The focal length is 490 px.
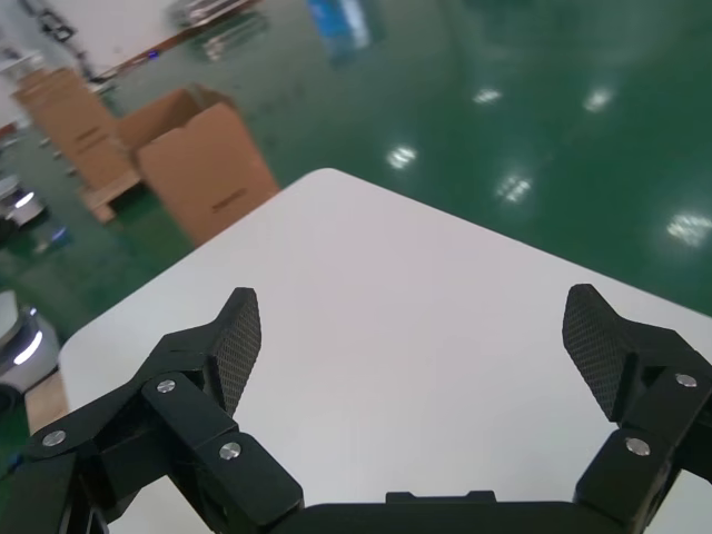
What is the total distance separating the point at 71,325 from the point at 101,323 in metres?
1.802

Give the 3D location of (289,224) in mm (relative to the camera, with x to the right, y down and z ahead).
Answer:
(-111, -72, 832)

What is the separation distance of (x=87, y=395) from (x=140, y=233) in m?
2.289

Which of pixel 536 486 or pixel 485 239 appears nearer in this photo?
pixel 536 486

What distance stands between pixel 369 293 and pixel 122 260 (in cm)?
236.3

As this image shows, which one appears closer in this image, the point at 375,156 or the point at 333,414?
the point at 333,414

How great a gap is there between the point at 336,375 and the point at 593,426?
10.92 inches

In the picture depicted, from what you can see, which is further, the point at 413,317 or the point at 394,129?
the point at 394,129

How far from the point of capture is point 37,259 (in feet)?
10.255

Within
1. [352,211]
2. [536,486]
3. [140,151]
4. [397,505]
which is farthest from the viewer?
[140,151]

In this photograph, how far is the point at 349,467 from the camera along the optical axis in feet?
1.560

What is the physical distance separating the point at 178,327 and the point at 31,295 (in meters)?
2.558

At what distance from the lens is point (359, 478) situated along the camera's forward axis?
1.517 ft

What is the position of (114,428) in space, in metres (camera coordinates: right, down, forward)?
(-0.047, 0.032, 0.097)

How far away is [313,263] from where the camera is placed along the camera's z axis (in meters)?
0.730

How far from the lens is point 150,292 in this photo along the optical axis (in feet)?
2.797

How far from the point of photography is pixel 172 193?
1195 millimetres

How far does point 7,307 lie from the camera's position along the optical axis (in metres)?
2.066

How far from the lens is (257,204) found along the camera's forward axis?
4.360 ft

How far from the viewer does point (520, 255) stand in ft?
1.884

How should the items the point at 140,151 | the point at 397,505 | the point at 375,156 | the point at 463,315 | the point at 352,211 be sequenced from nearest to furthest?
the point at 397,505, the point at 463,315, the point at 352,211, the point at 140,151, the point at 375,156

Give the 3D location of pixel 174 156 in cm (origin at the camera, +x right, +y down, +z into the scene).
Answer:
(-42.3, -25.9, 116.1)

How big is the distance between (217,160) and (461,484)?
101.9cm
